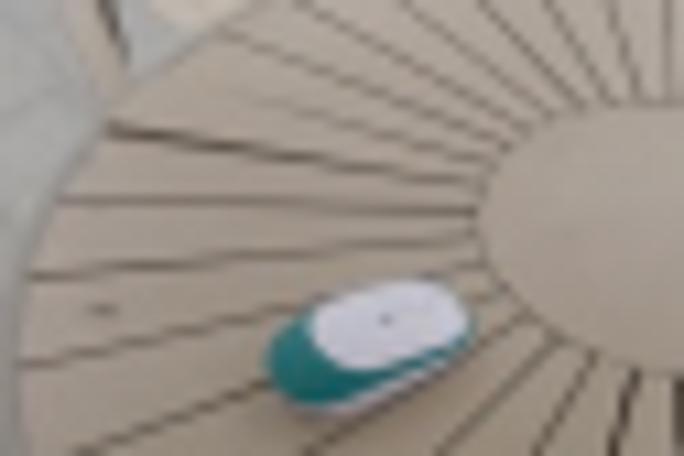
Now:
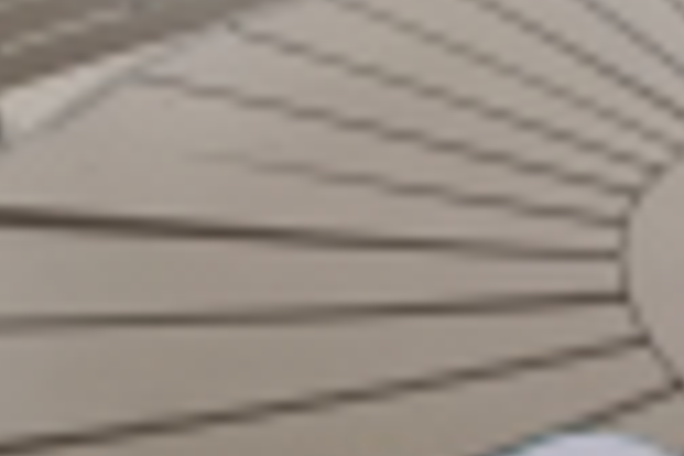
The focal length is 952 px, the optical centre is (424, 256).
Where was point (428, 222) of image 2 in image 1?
[379, 155]
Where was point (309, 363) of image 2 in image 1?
[296, 233]
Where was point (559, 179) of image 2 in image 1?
[465, 132]
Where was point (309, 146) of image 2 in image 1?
[322, 97]
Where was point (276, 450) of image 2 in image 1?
[271, 277]
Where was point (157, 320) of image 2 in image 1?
[220, 203]
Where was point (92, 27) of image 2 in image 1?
out of view
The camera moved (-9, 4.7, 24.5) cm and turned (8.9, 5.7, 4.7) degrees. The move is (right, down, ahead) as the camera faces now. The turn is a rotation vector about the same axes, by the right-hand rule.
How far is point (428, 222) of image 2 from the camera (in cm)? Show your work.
Match in image 1: (379, 155)
Lens distortion: small
Without the rotation = (379, 155) rotated by (-8.9, -5.7, -4.7) degrees = (281, 311)
Shift in x = 281 - 428 = -147 px
Pixels from centre = 281 - 424 = -143 px
Depth = (focal length · move right - pixels from centre · move ahead) / shift = (952 · (-9) - (-143) · 24.5) / (-147) = (-8568 - (-3503.5)) / (-147) = -5064.5 / (-147) = 34.5 cm
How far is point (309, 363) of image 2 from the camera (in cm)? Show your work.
Match in image 1: (296, 233)
Lens distortion: small
Without the rotation = (296, 233) rotated by (-8.9, -5.7, -4.7) degrees = (201, 397)
Shift in x = 201 - 309 = -108 px
Pixels from centre = 201 - 424 = -223 px
Depth = (focal length · move right - pixels from centre · move ahead) / shift = (952 · (-9) - (-223) · 24.5) / (-108) = (-8568 - (-5463.5)) / (-108) = -3104.5 / (-108) = 28.7 cm
